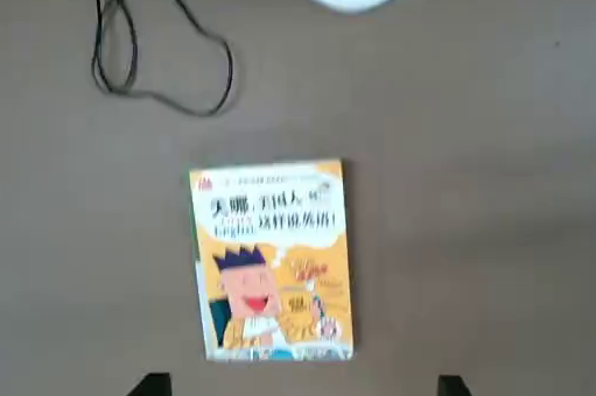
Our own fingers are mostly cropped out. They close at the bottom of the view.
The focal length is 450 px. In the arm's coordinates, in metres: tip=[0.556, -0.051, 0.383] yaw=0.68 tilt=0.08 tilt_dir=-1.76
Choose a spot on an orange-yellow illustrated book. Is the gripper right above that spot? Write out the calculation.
Orange-yellow illustrated book: at (272, 260)
Spot straight below the gripper: (349, 219)
Offset right in the image ≈ -0.088 m
Offset up in the image ≈ -0.044 m
Image right, in the arm's axes = (cos(yaw), sin(yaw)) = (cos(0.68), sin(0.68)) = (0.778, 0.629)
Image up, in the arm's axes = (-sin(yaw), cos(yaw)) = (-0.629, 0.778)
Move = offset right × image right + offset up × image up = -0.088 × (0.778, 0.629) + (-0.044) × (-0.629, 0.778) = (-0.041, -0.090) m
New position = tip + move = (0.556, -0.051) + (-0.041, -0.090) = (0.515, -0.141) m
Distance to move = √((-0.041)² + (-0.090)²) = 0.099 m
Lined up (within 0.02 m)? 0.099 ≥ 0.02, so no
